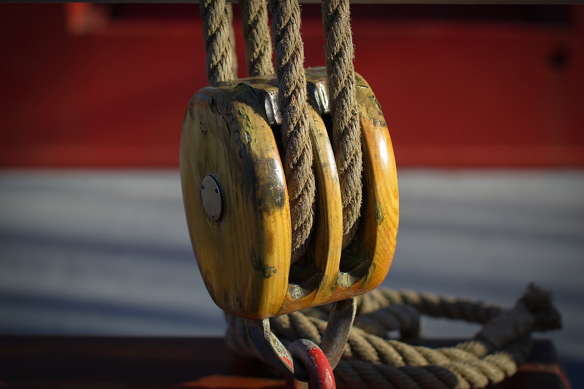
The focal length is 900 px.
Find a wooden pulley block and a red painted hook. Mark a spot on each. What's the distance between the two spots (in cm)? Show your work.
Wooden pulley block: pixel (263, 206), depth ≈ 67.0 cm
Red painted hook: pixel (311, 366), depth ≈ 72.0 cm
Offset in the image plane ≈ 13.5 cm
Depth offset = 72.0 − 67.0 = 5.0 cm
Distance = √(offset in the image plane² + depth offset²) = √(13.5² + 5.0²) = 14.4 cm
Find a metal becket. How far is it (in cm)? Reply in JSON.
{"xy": [306, 349], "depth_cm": 73.1}
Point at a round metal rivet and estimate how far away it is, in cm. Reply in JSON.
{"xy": [211, 197], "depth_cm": 71.5}
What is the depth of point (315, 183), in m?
0.703
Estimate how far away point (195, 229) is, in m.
0.765
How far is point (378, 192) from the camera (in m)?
0.719
